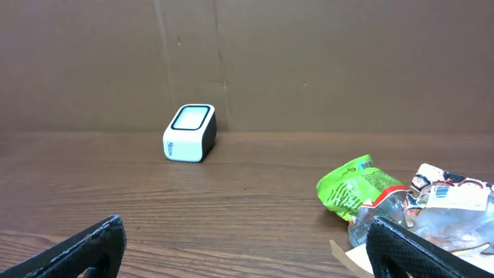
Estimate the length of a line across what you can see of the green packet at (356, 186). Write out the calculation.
True size ≈ 6.0 cm
Opposite edges: (341, 166), (368, 202)
Size in the image = √((368 − 341)² + (202 − 166)²) = 45 px
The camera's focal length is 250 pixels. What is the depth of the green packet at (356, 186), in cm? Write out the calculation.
Distance from the camera = focal length × true size / size in the image = 250 × 6.0 / 45 = 33.3 cm
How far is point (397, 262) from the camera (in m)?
0.077
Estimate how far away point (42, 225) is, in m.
0.380
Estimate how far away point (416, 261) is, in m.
0.068
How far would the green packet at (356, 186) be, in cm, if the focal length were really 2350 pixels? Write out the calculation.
Distance from the camera = focal length × true size / size in the image = 2350 × 6.0 / 45 = 313.3 cm
